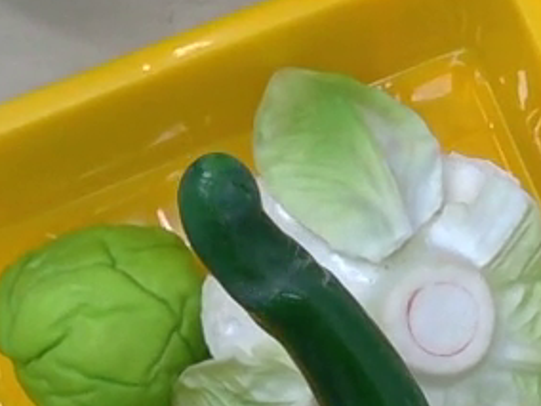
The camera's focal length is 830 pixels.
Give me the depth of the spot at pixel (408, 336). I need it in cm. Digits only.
21.3
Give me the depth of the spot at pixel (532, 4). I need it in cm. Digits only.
25.6
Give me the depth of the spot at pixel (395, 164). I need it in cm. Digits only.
22.9
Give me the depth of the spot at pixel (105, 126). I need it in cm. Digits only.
28.6
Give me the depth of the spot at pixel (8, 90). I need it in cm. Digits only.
34.8
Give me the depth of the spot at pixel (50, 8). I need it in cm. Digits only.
35.4
